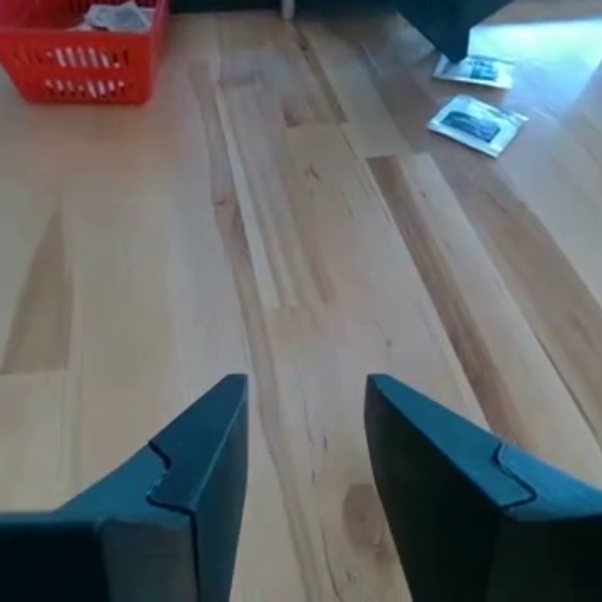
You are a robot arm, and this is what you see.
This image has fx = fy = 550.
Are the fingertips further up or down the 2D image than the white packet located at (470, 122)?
In the 2D image, the fingertips appear further down.

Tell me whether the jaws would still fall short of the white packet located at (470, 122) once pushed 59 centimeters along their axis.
no

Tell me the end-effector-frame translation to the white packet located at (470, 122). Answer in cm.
It's 13.6 centimeters to the right, 4.1 centimeters up and 30.8 centimeters forward.

